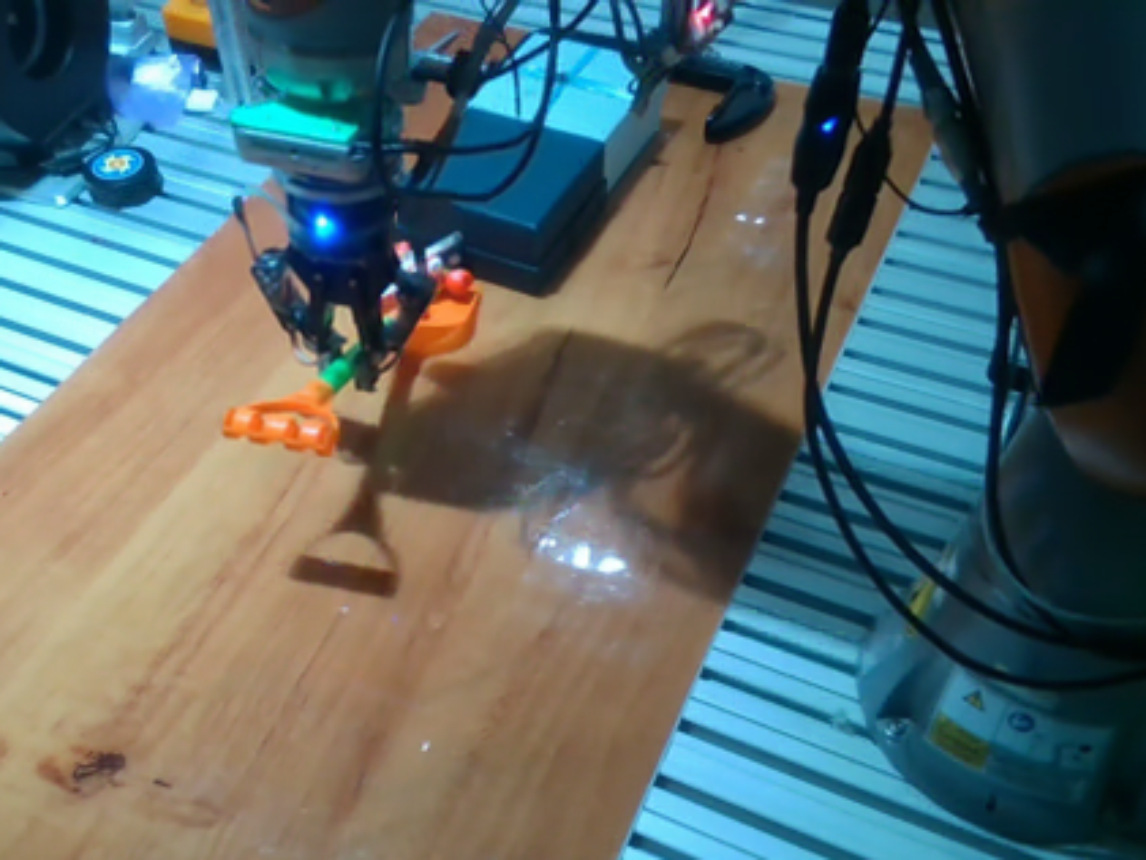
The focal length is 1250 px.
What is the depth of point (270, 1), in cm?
72.0
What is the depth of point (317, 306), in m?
0.90
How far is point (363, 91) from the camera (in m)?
0.76
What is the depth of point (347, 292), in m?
0.88
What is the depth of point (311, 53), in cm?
73.6
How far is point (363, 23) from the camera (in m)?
0.73
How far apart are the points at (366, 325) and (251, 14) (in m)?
0.23
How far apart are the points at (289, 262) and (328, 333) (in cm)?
6.6
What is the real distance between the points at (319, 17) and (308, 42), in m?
0.02
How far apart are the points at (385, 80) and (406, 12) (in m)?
0.04
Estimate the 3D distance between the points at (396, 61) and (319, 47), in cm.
5.2
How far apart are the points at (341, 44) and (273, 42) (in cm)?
4.3
